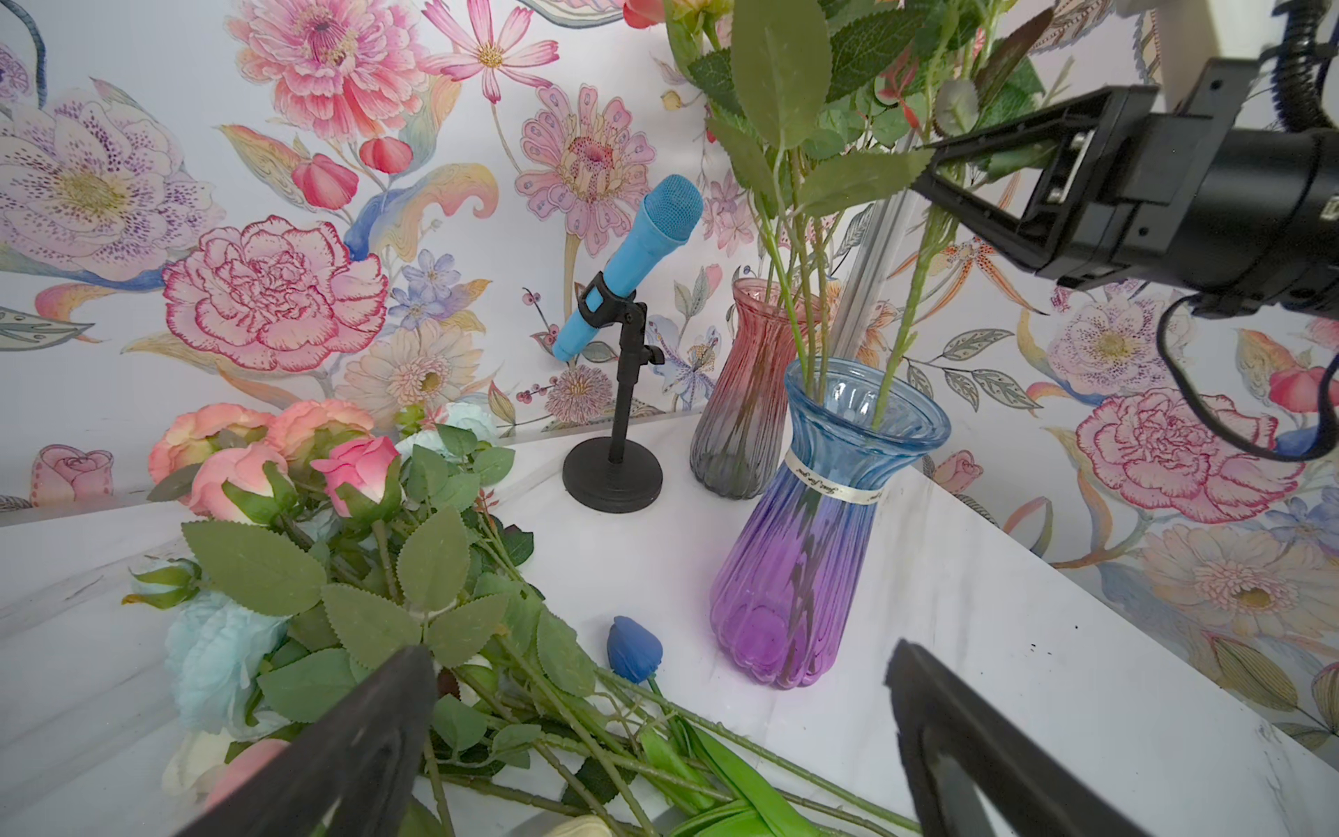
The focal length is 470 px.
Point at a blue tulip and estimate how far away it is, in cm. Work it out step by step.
Pixel: (634, 646)
Opposite edges: (608, 638), (658, 665)
Size in the image = sqrt((658 - 608)^2 + (665 - 638)^2) = 57 px
Actual size: about 3.9 cm
Distance = focal length * actual size / size in the image = 470 * 3.9 / 57 = 32.2 cm
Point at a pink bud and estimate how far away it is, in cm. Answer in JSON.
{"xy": [383, 152], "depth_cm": 39.7}
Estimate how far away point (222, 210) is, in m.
0.364
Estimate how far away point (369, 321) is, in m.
0.451
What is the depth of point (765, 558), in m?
0.331
